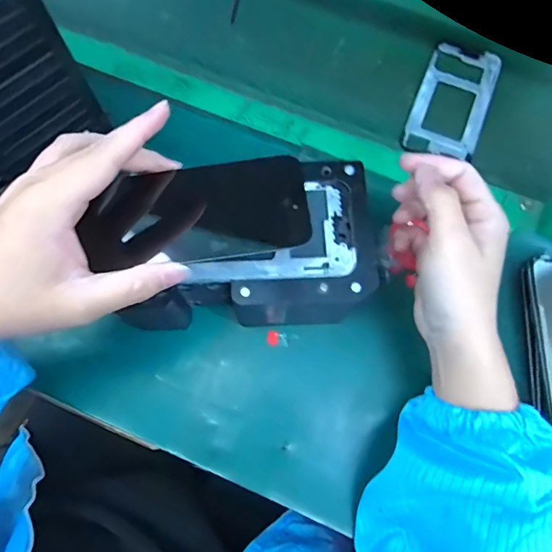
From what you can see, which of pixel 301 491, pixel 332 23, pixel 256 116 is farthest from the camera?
pixel 332 23

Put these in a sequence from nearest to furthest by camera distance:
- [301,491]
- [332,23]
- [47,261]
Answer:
1. [47,261]
2. [301,491]
3. [332,23]

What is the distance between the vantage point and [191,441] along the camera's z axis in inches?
13.10

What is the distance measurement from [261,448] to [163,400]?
9.0 cm

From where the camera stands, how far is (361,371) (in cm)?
36.4

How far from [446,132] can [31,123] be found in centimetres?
39.7

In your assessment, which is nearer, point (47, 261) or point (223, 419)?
point (47, 261)

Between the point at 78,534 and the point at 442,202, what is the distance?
422mm

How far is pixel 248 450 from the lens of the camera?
0.336 m

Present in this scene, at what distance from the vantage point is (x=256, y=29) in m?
0.483

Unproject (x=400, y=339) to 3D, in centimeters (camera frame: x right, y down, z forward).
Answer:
(11.1, 5.6, 36.8)

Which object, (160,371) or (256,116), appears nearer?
(160,371)

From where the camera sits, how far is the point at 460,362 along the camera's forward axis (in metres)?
0.274

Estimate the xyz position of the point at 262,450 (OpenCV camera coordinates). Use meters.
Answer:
(-0.011, 0.142, 0.338)

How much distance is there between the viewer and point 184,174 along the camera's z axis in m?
0.292

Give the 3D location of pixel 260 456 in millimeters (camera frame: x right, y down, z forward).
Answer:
(-13, 146, 336)

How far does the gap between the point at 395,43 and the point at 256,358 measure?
39.4 centimetres

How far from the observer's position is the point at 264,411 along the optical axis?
34.7cm

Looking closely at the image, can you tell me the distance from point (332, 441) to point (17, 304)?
10.10 inches

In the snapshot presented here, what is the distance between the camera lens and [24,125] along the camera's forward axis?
0.324 metres

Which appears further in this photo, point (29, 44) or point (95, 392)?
point (95, 392)

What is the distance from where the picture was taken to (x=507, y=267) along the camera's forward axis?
41.0cm

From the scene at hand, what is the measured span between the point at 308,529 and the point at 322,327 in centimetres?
21.0
